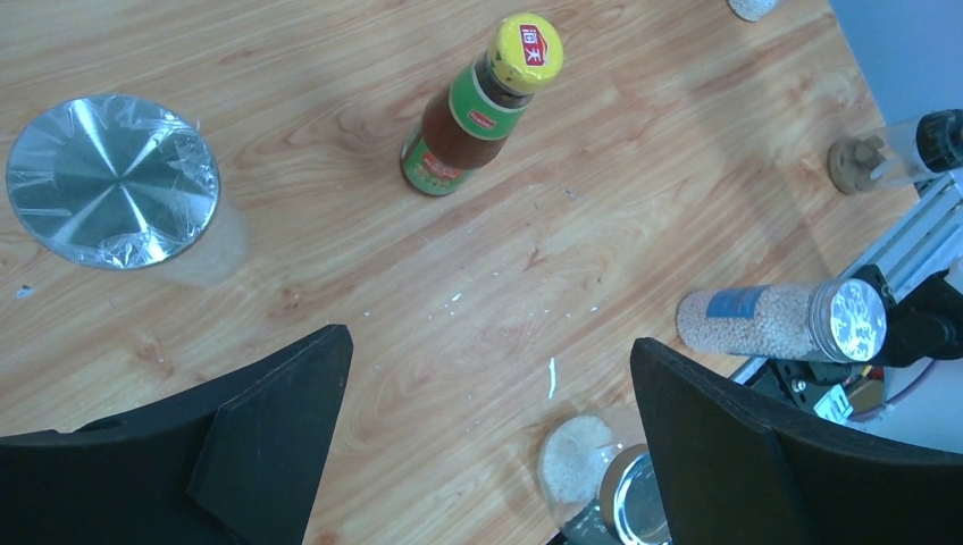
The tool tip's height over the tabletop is 23.3 cm.
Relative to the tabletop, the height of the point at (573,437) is 3.4 cm.
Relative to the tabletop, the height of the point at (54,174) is 15.4 cm.
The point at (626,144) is 0.0 cm above the tabletop.
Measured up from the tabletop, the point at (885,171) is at 4.9 cm.
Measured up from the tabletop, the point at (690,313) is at 1.8 cm.
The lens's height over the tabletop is 37.5 cm.
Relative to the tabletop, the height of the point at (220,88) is 0.0 cm.
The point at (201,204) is 15.3 cm above the tabletop.
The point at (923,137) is 9.1 cm above the tabletop.
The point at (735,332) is 6.8 cm above the tabletop.
